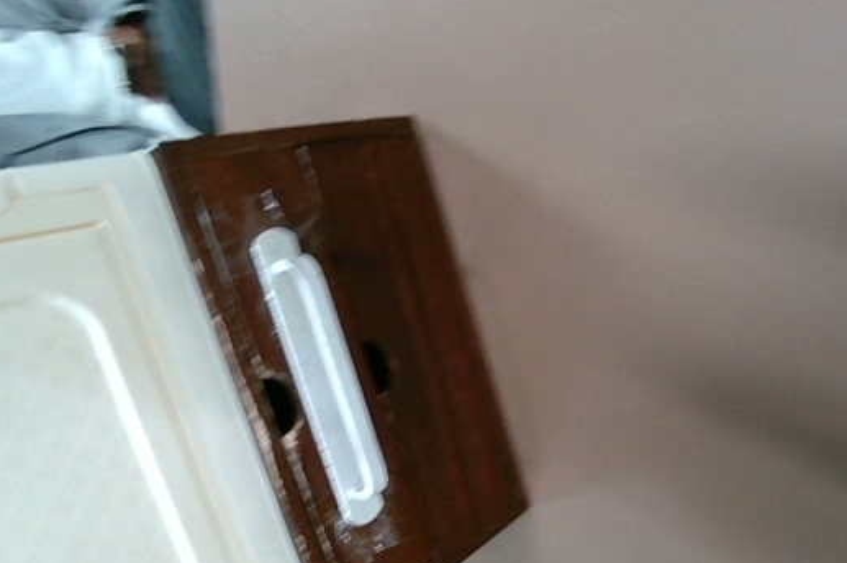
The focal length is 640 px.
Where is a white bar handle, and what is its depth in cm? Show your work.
Location: (320, 375)
Edge pixels: (274, 228), (374, 518)
Size in the image = √((374 − 274)² + (518 − 228)²) = 307 px
Real size ≈ 21.4 cm
Distance from the camera = focal length × real size ÷ size in the image = 640 × 21.4 ÷ 307 = 44.6 cm
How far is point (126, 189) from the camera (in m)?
0.375
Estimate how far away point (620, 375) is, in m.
0.460
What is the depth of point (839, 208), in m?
0.325
